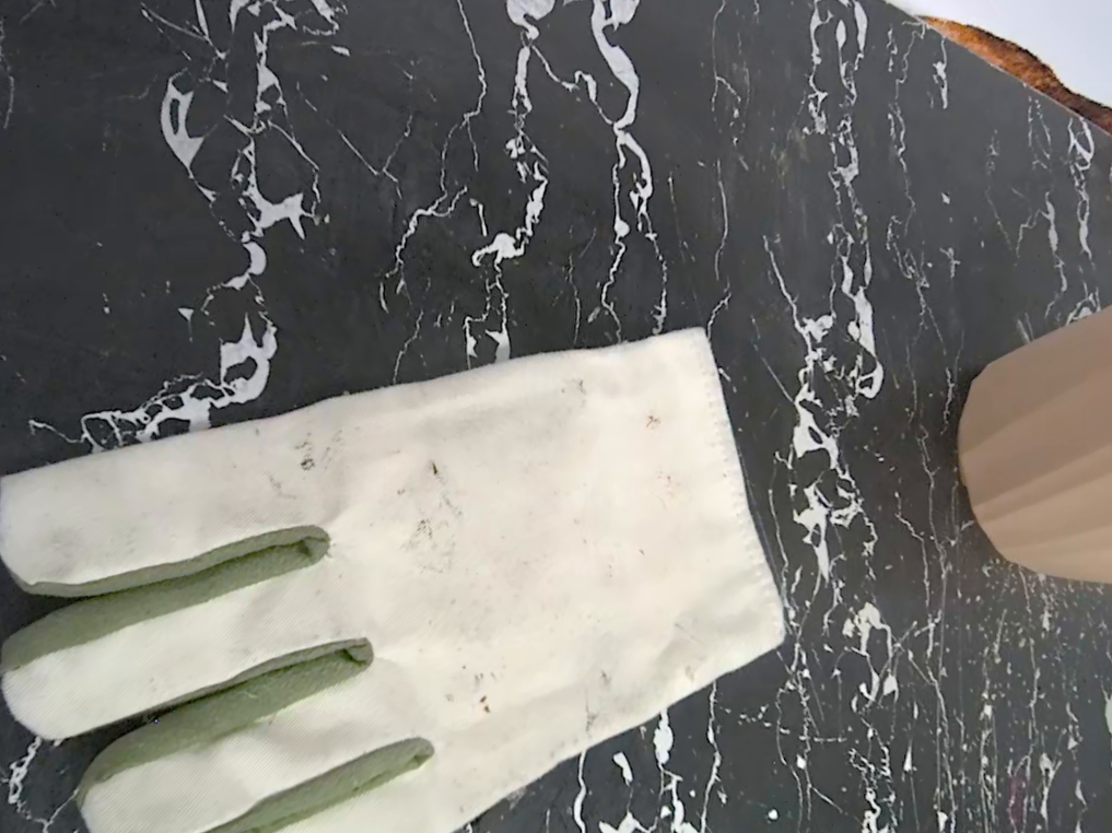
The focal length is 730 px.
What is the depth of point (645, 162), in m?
0.314
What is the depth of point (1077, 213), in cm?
45.6
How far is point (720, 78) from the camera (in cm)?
34.0
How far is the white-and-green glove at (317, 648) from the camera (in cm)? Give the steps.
Actual span ≈ 25.6 cm
Edges: (28, 728), (756, 528)
Span in the image = √((756 - 28)² + (728 - 528)²) = 755 px
Distance = focal length · actual span / span in the image = 730 · 25.6 / 755 = 24.8 cm
